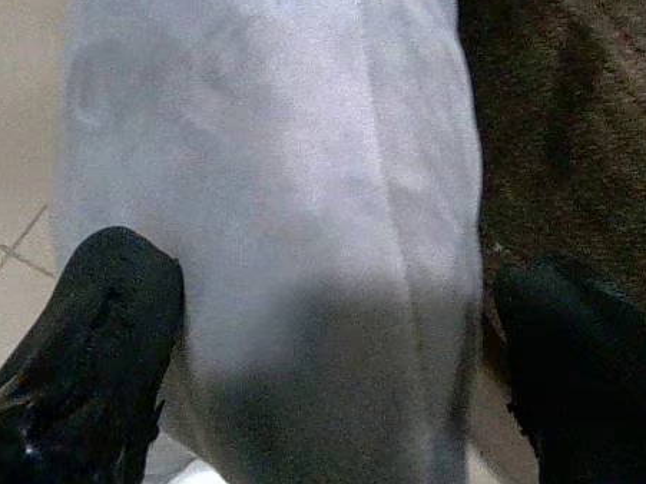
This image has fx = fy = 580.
**Question:** Check whether the distance from the camera to the surface at (x=517, y=106) is below 42 centimetres.
**Answer:** Yep.

**Question:** What is the depth value of the surface at (x=373, y=30) (cm)?
**Answer:** 11.3 centimetres.

**Question:** Find out if the surface at (x=443, y=312) is farther than 12 centimetres from the camera
**Answer:** Nope.

